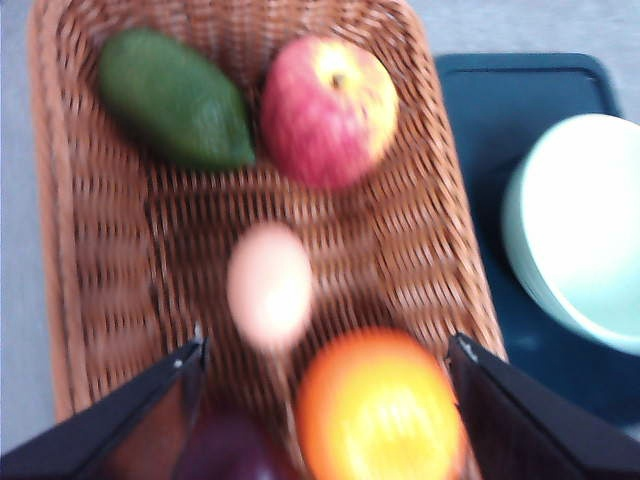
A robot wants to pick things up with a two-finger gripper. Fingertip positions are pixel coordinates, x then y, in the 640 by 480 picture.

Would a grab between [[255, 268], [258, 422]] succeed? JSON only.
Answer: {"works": false, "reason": "finger_hits_object"}

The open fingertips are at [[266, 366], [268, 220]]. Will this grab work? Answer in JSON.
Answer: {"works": true}

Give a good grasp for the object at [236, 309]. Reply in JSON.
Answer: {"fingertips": [[205, 289], [324, 292]]}

